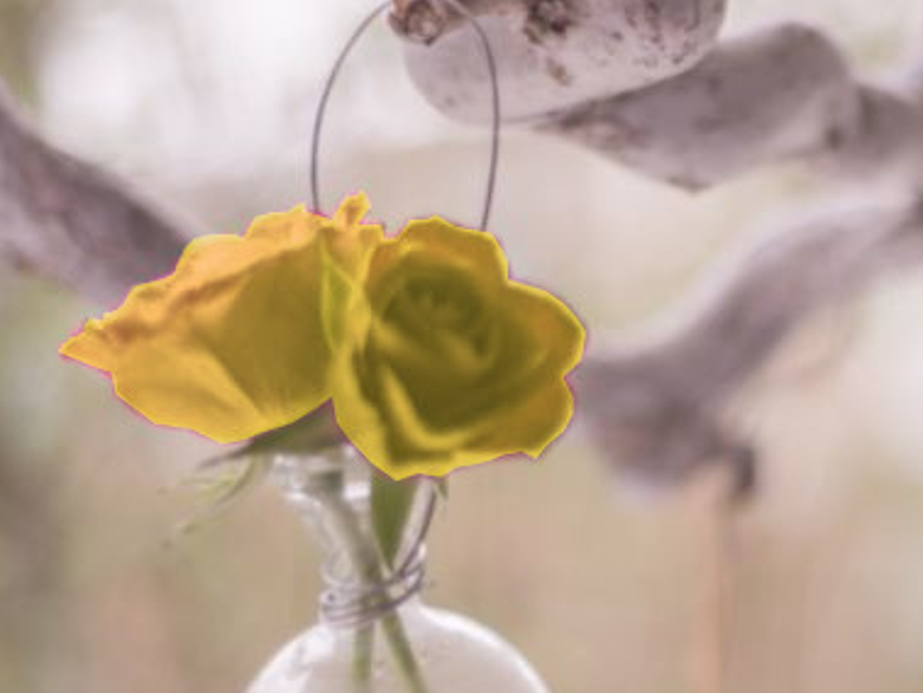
Input: depth from camera for the yellow rose at (233, 325)
Output: About 69.3 centimeters
Input: dist the hanging string at (714, 633) to the yellow rose at (233, 325)?
Output: About 30.4 centimeters
Input: The yellow rose at (233, 325): how long?
Output: About 6.7 centimeters
